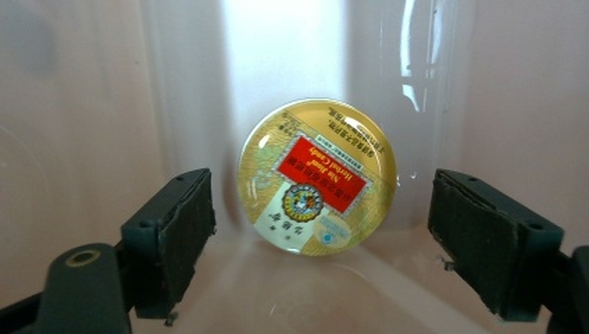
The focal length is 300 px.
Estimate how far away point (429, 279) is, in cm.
12.8
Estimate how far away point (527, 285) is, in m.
0.065
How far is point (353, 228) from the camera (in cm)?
13.4
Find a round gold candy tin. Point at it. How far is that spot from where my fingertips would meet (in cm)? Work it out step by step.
Where the fingertips would meet: pixel (317, 184), depth ≈ 11.2 cm
Round gold candy tin: pixel (317, 174), depth ≈ 12.8 cm
Forward = object depth - fingertip depth = 12.8 - 11.2 = 1.6 cm
Right of the fingertips ≈ 0.1 cm
Down from the fingertips ≈ -0.3 cm
Distance = √(forward² + right² + down²) = √(1.6² + 0.1² + (-0.3)²) = 1.6 cm
